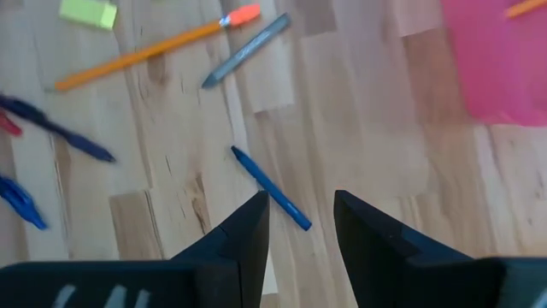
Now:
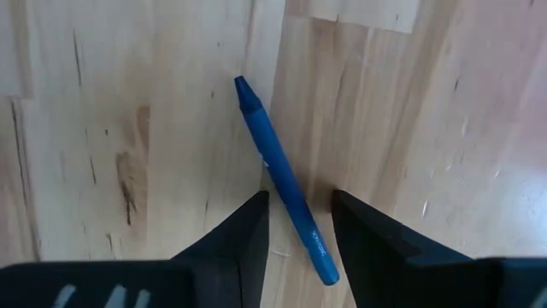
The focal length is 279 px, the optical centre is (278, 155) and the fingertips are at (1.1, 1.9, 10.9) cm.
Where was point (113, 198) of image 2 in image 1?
[194, 223]
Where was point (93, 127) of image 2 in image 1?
[179, 192]
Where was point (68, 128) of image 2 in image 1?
[169, 195]
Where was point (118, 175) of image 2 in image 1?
[194, 210]
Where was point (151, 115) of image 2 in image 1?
[202, 176]
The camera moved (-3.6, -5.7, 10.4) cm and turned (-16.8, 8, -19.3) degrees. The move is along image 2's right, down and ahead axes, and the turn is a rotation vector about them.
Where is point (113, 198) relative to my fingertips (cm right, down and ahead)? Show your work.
Same point in image 1: (194, 223)
Lens distortion: small
Without the rotation = (194, 223) rotated by (16.8, -8, 19.3) degrees = (146, 103)
Shift in y = 103 - 198 = -95 px
Pixels from centre = 103 - 155 = -52 px
Depth = (focal length * move down - pixels from centre * move ahead) / shift = (279 * (-5.7) - (-52) * 10.4) / (-95) = (-1590.3 - (-540.8)) / (-95) = -1049.5 / (-95) = 11.0 cm
Right of the camera = (x - centre x) * depth / focal length = (113 - 278) * 11.0 / 279 = -6.5 cm
Down from the camera = (y - centre y) * depth / focal length = (198 - 155) * 11.0 / 279 = 1.7 cm
Offset = (right, down, depth) - fingertips = (-6.5, 1.7, 11.0) - (1.1, 1.9, 10.9) = (-7.6, -0.2, 0.1) cm
Between the fingers? no
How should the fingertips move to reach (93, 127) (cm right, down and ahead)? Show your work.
Same point in image 1: (179, 192)
Lens distortion: small
Without the rotation = (179, 192) rotated by (16.8, -8, 19.3) degrees = (137, 66)
Shift in y = 66 - 127 = -61 px
Pixels from centre = 66 - 155 = -89 px
Depth = (focal length * move down - pixels from centre * move ahead) / shift = (279 * (-5.7) - (-89) * 10.4) / (-61) = (-1590.3 - (-925.6)) / (-61) = -664.7 / (-61) = 10.9 cm
Right of the camera = (x - centre x) * depth / focal length = (93 - 278) * 10.9 / 279 = -7.2 cm
Down from the camera = (y - centre y) * depth / focal length = (127 - 155) * 10.9 / 279 = -1.1 cm
Offset = (right, down, depth) - fingertips = (-7.2, -1.1, 10.9) - (1.1, 1.9, 10.9) = (-8.3, -3.0, 0.0) cm
Between the fingers? no
